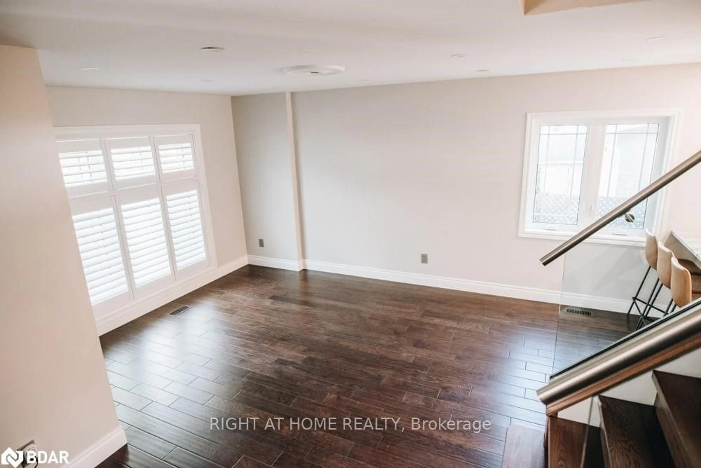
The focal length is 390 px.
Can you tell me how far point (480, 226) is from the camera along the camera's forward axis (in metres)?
4.45

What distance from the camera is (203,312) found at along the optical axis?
4.36 meters

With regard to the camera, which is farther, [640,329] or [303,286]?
[303,286]

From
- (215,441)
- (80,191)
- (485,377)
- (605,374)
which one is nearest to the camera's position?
(605,374)

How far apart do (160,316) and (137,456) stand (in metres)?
2.07

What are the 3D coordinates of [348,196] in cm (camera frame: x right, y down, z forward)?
(-3, -49, 504)

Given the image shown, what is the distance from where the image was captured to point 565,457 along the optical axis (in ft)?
5.91

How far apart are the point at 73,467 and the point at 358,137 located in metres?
4.00

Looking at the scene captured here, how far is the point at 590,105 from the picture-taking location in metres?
3.72

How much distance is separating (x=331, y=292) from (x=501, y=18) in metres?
3.65

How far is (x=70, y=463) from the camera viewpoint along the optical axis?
226 cm

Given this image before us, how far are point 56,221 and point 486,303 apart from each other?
392cm

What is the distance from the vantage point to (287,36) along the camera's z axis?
189cm

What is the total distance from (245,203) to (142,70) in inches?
117

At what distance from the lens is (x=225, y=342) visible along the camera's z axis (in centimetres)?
372

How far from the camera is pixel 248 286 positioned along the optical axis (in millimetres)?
5062

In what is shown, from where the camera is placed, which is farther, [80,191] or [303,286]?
[303,286]

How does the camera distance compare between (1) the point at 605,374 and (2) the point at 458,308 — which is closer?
(1) the point at 605,374

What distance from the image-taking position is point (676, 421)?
1.33 meters

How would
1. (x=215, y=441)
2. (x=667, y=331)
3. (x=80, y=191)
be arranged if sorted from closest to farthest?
(x=667, y=331), (x=215, y=441), (x=80, y=191)

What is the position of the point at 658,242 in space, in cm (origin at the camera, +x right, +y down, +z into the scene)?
(257, 7, 323)

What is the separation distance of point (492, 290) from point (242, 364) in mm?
2903

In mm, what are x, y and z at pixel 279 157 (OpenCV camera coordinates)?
(-954, -1037, 5219)
